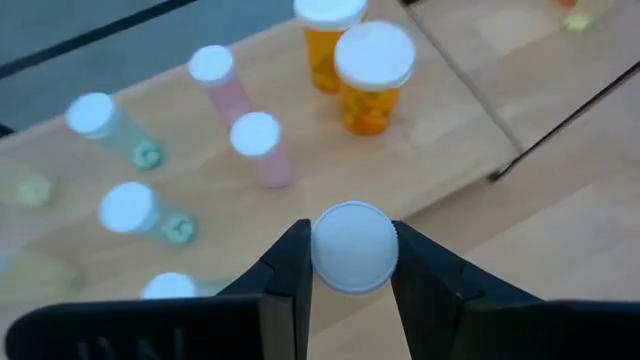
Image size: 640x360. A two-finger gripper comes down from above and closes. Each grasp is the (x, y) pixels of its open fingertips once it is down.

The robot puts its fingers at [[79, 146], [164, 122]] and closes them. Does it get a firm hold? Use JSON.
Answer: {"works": true}

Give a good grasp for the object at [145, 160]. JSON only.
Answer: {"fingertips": [[94, 164], [148, 109]]}

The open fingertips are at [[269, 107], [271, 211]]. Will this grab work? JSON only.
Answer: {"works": true}

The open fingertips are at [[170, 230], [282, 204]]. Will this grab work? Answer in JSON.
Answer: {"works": false, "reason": "misses"}

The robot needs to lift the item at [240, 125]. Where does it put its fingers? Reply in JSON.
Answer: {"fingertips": [[230, 173], [301, 139]]}

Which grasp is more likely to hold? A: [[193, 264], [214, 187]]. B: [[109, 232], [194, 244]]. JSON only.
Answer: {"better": "B", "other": "misses"}

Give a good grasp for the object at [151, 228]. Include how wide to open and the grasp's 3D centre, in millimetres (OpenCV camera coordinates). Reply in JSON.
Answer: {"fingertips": [[134, 257], [177, 183]], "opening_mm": 48, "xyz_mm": [-99, 22, 192]}

